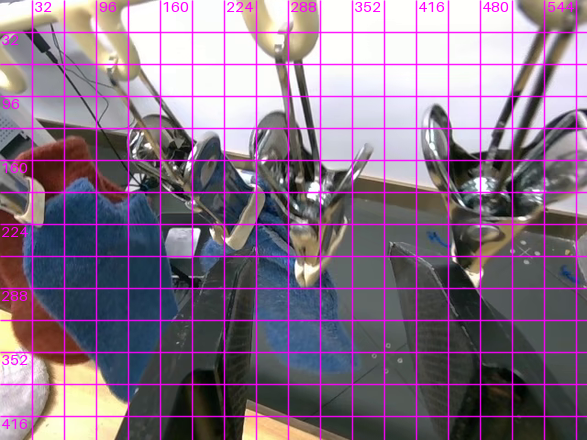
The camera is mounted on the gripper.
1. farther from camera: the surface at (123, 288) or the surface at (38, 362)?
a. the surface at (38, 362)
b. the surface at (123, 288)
a
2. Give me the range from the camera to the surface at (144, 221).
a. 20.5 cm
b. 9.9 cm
a
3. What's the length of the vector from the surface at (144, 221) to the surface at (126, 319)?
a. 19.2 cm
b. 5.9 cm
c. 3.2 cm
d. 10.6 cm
b
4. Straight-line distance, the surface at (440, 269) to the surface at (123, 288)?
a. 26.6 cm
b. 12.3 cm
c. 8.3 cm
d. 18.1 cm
d
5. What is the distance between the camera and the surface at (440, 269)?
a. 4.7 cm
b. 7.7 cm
b
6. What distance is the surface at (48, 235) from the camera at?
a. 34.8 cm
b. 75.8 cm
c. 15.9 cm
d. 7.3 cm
c
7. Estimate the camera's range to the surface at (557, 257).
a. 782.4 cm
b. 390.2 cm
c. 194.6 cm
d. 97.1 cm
d
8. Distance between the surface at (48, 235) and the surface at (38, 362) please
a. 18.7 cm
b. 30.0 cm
a
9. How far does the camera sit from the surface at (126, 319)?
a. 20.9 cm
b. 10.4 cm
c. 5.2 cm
a
